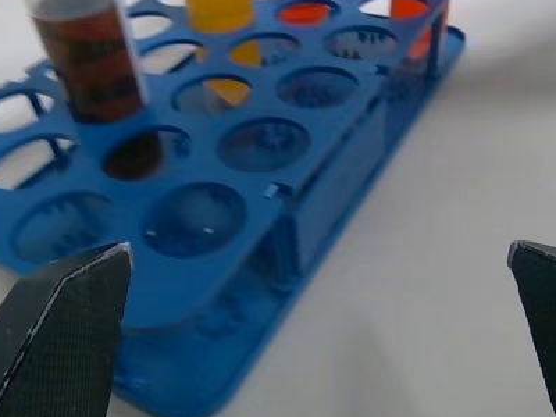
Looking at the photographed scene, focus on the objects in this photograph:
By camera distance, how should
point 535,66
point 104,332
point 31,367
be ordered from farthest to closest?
point 535,66
point 104,332
point 31,367

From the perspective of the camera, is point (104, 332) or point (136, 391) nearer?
point (104, 332)

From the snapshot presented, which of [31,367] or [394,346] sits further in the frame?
[394,346]

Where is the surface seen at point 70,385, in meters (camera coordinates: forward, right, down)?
(0.073, -0.028, 0.024)

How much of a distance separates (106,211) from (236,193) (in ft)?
0.121

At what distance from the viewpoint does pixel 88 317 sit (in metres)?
0.080

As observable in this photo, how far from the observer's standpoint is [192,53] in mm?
227

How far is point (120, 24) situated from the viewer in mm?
167

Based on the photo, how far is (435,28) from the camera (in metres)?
0.247

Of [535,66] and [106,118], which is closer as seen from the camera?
[106,118]

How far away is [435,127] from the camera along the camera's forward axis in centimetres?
23.8

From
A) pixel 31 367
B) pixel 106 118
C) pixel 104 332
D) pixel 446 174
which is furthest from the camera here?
pixel 446 174

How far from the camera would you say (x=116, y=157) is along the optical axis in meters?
0.174

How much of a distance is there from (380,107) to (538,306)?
0.363ft

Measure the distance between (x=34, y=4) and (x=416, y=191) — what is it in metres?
0.142

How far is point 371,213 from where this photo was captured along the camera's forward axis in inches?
7.95

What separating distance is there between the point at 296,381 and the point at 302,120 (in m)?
0.078

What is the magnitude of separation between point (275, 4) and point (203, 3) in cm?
3.7

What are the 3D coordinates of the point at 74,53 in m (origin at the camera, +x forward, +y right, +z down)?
(0.164, -0.061, -0.046)

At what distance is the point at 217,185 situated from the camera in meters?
0.153

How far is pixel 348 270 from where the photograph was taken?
0.183 metres

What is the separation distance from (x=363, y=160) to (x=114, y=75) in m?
0.087

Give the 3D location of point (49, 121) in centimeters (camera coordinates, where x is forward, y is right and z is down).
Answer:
(18.4, -7.7, -2.9)
